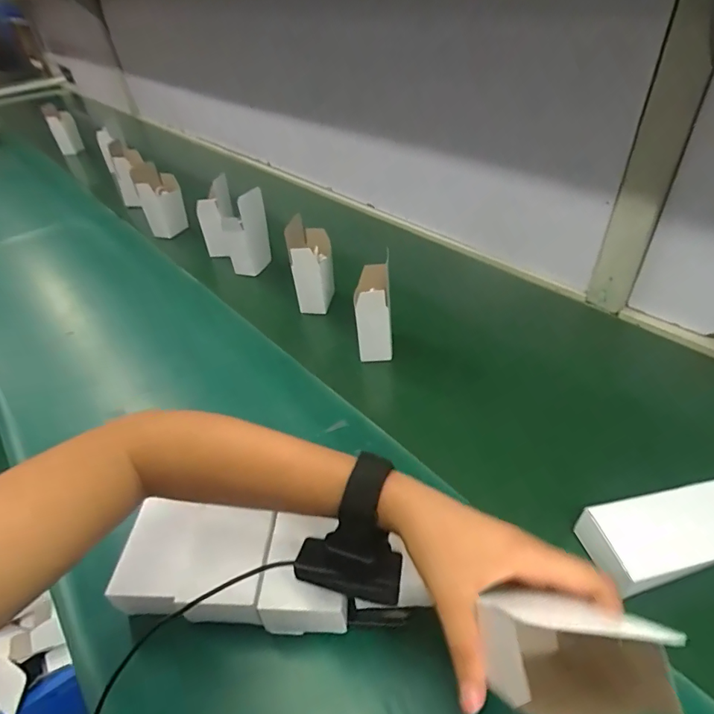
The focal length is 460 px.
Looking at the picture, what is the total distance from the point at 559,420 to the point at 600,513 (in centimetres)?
14.6

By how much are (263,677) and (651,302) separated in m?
0.658

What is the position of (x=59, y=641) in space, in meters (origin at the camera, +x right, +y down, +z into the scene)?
(-0.460, 0.440, 0.708)

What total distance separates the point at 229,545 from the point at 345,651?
5.37 inches

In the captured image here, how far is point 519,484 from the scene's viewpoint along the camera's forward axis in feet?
1.752

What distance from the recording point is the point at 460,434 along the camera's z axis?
543 mm

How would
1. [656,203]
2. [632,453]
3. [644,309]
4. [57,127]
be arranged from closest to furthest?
[632,453] → [656,203] → [644,309] → [57,127]

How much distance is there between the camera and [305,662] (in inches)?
15.35

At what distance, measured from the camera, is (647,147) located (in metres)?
0.566

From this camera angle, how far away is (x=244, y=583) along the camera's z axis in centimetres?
35.2

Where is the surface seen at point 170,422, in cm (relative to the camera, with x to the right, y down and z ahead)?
(-13.3, 4.7, 32.6)

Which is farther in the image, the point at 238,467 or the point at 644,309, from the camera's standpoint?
the point at 644,309

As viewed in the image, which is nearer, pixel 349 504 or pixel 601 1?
pixel 349 504

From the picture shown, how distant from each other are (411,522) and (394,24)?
1180 millimetres

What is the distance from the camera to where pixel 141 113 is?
210.3 cm

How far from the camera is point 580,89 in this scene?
84.0cm

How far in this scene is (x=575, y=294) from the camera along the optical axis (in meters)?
0.717

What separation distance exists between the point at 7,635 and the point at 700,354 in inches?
43.38

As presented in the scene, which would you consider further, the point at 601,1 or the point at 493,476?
the point at 601,1

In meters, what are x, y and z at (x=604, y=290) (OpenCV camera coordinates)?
(0.366, -0.099, 0.676)

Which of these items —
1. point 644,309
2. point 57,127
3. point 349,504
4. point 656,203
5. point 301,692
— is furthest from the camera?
point 57,127

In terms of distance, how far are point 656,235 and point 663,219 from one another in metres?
0.022

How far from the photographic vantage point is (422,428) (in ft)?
1.803
